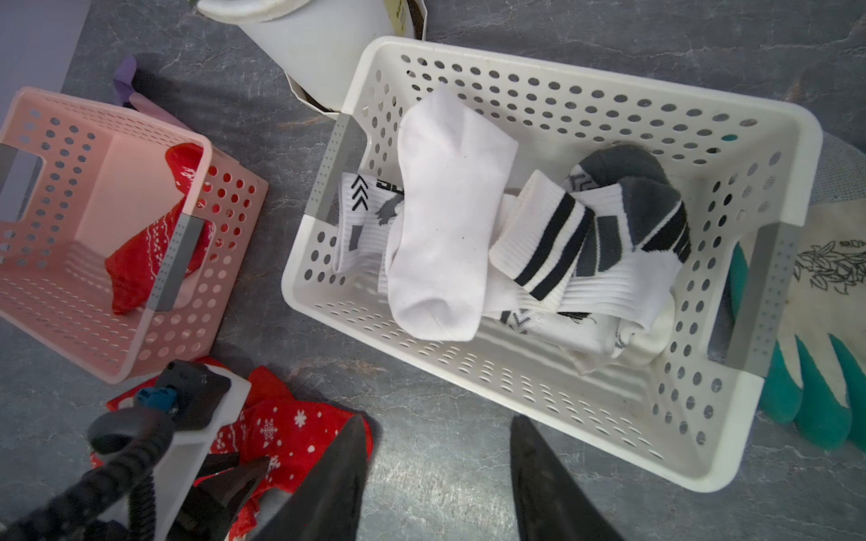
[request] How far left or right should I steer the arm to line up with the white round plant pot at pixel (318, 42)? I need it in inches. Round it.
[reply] left 4 in
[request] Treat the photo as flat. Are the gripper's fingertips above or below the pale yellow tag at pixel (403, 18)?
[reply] below
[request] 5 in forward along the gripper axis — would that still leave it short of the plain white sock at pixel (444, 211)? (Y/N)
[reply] Y
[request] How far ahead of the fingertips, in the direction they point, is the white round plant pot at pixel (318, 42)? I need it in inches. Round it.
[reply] 8 in
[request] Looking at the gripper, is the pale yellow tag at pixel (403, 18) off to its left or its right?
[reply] left
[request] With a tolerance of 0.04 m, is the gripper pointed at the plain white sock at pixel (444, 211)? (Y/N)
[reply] Y
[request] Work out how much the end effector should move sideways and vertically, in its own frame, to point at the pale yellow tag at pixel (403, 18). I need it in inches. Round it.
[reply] left 1 in / up 6 in
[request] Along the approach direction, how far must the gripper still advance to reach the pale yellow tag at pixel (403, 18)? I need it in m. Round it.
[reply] 0.27 m
